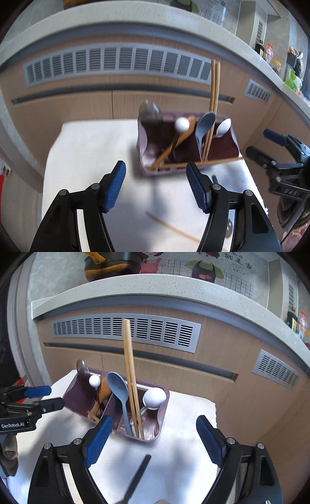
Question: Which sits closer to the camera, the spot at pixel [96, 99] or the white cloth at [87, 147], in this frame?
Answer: the white cloth at [87, 147]

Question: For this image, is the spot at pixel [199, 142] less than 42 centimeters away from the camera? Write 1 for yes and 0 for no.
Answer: 1

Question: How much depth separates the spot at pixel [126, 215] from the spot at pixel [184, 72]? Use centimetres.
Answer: 12.1 centimeters

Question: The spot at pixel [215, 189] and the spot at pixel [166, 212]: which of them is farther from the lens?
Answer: the spot at pixel [166, 212]

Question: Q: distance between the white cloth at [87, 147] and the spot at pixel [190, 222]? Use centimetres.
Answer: 28.2 centimeters

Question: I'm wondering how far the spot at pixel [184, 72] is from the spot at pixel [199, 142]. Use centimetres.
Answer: 20.4 centimeters

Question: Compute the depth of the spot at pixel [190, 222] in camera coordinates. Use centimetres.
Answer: 16.8 centimeters

